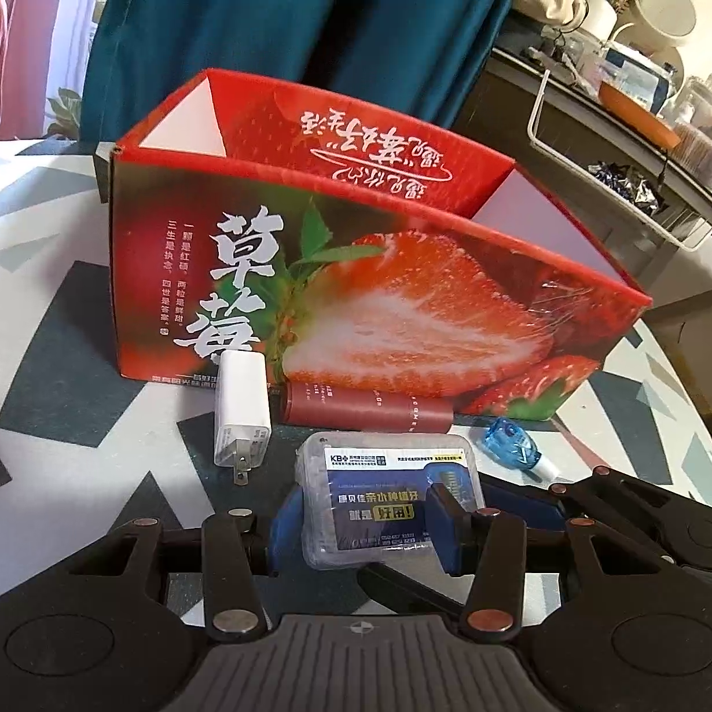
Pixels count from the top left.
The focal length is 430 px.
1. Suppose a toss meant for the white charger hit the dark red tube instead. Did it go wide to the right or left of the target, as seen by the camera?
Right.
2. If the white charger must leave the photo by the nearest side, which way does it travel, right or left?
Left.
3. If the arm must stay on the far side of the dark red tube from the small blue bottle at 509,443, which side of the dark red tube should it be on, right or left?
Left.
4. To get the small blue bottle at 509,443 more centred, should the arm rotate the camera a bit right?
Yes.
